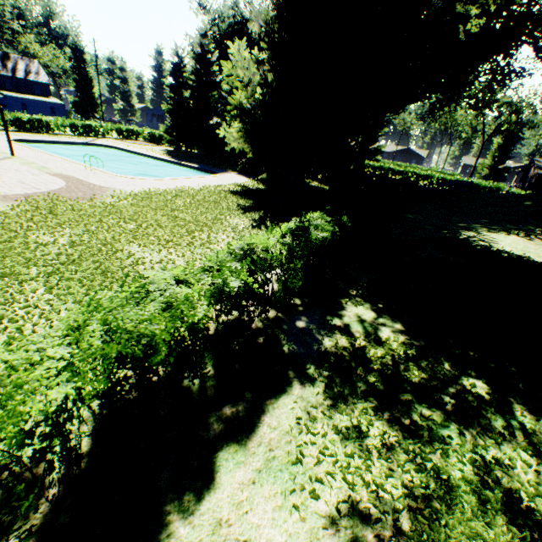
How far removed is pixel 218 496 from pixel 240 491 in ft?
0.84

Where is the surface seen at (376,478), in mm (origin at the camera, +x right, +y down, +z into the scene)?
(1334, 2619, 3428)

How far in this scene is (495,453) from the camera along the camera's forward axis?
3727 millimetres

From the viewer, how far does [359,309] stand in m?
7.37

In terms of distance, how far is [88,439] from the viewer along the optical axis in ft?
11.7

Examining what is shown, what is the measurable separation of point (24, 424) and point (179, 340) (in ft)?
5.81

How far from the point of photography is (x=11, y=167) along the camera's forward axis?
16234mm

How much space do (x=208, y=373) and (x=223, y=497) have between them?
1.64 metres

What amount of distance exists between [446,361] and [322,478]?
3.90 meters

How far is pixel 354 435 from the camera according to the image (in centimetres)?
401

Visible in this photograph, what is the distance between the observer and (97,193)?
45.7 ft

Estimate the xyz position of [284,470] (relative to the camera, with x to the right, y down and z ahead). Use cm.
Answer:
(18, 255, 347)

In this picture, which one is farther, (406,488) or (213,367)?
(213,367)

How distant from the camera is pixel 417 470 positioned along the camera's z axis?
11.3ft

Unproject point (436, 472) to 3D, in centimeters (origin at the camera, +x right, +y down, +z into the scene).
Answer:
(207, 251, 338)

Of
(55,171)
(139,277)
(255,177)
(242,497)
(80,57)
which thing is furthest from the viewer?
(80,57)

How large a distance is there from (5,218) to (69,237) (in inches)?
114

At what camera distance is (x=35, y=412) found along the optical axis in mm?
3209

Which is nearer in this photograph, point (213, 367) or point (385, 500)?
point (385, 500)

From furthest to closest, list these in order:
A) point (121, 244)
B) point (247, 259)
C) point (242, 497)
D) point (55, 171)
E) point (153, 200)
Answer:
point (55, 171), point (153, 200), point (121, 244), point (247, 259), point (242, 497)

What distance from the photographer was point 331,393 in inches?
185

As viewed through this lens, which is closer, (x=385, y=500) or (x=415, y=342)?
(x=385, y=500)

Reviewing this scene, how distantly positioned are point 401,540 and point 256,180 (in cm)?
2460
